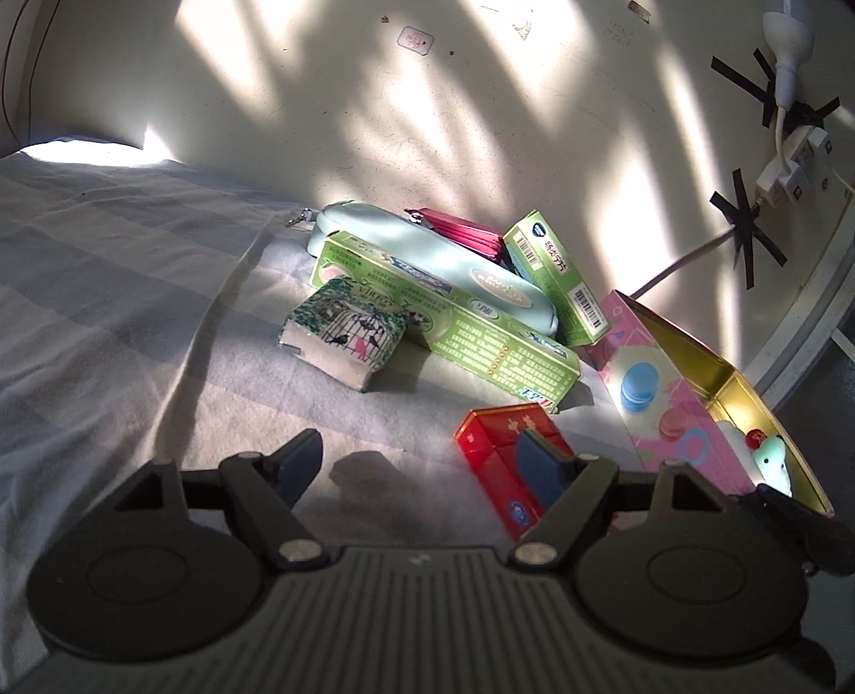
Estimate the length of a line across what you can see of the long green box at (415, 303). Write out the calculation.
Actual size ≈ 19.6 cm
Endpoints: (321, 253), (570, 386)
Size in the image = sqrt((570 - 321)^2 + (386 - 253)^2) = 282 px
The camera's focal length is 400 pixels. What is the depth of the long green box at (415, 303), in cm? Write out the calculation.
Depth = focal length * actual size / size in the image = 400 * 19.6 / 282 = 27.8 cm
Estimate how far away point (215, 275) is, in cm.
23.8
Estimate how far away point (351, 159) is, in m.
0.394
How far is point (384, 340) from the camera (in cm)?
22.3
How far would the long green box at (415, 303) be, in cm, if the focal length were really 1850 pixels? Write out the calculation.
Depth = focal length * actual size / size in the image = 1850 * 19.6 / 282 = 128.6 cm
